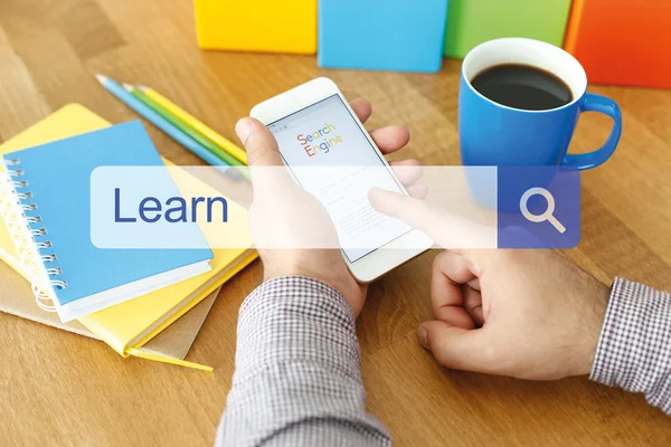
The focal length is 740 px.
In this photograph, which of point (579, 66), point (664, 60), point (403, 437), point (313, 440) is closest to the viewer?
point (313, 440)

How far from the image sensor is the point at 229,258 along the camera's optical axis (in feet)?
2.24

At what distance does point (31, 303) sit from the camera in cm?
66

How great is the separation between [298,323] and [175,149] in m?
0.32

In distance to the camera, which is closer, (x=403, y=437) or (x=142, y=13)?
(x=403, y=437)

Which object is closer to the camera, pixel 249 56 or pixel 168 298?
pixel 168 298

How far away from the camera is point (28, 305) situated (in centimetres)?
66

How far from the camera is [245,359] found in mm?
549

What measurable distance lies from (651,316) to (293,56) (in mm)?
529

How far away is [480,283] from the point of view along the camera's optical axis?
600 mm

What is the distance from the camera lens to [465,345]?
1.94 feet

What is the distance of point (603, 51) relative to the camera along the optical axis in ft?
2.75

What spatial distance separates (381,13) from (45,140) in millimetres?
391

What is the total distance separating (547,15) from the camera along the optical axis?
32.9 inches

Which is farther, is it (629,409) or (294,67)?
(294,67)

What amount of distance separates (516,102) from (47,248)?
1.48ft

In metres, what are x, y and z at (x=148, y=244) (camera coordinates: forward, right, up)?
(0.68, -0.17, -0.02)

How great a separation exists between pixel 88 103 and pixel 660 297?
635 mm

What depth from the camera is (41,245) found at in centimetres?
66

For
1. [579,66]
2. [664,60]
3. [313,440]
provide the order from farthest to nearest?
[664,60] → [579,66] → [313,440]

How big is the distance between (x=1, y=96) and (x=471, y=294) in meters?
0.59

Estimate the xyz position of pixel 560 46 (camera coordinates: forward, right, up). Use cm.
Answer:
(86, 26, 21)

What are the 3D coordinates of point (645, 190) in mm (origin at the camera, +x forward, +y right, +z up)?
(768, 322, 34)
